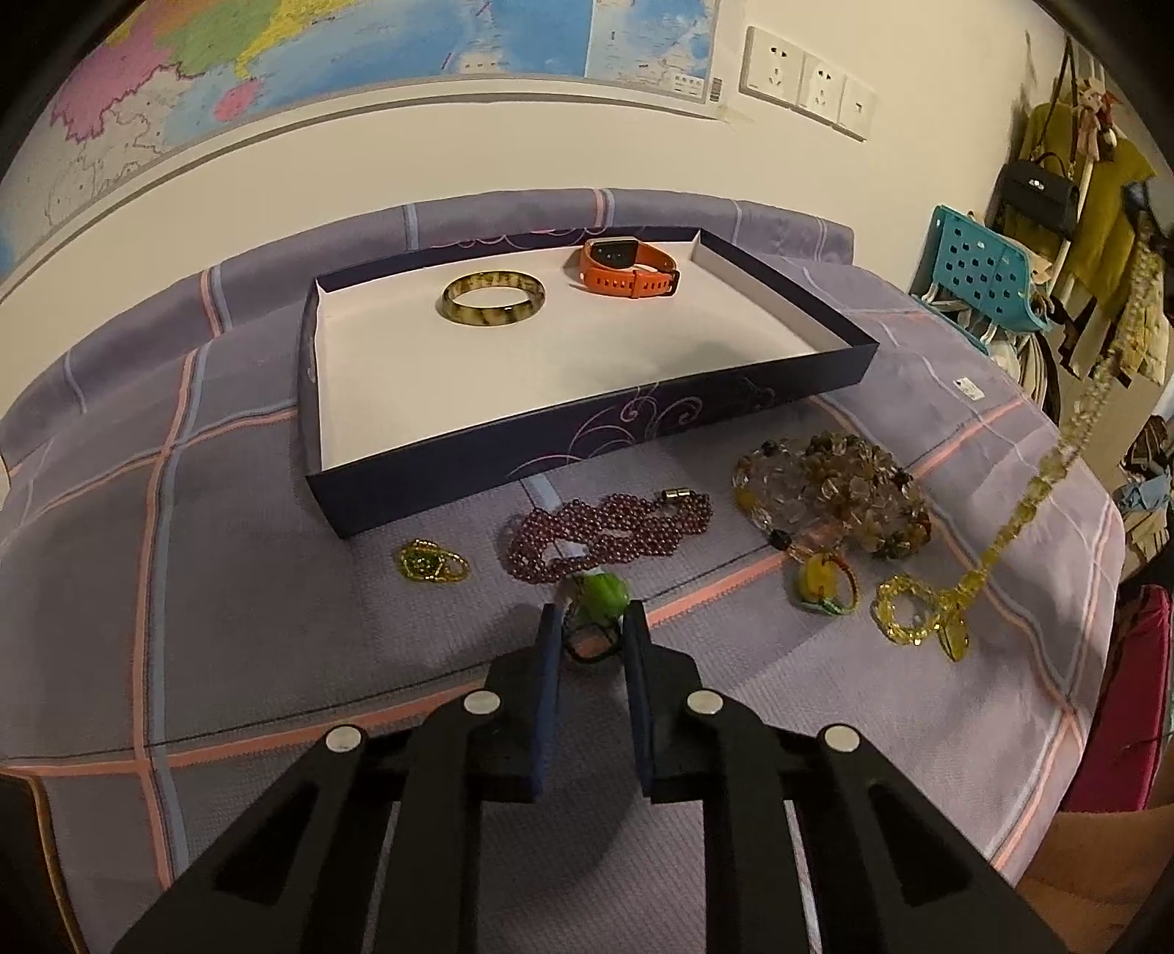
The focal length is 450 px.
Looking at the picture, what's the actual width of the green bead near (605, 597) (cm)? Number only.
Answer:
1.5
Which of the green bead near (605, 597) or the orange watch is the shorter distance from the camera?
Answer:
green bead
